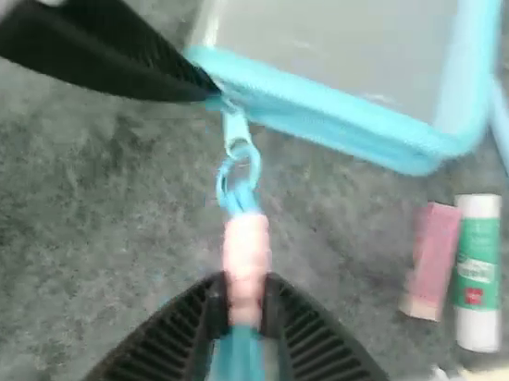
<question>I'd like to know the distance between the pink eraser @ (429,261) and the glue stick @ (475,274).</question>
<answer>2.5 centimeters</answer>
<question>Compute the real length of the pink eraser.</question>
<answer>5.8 centimeters</answer>
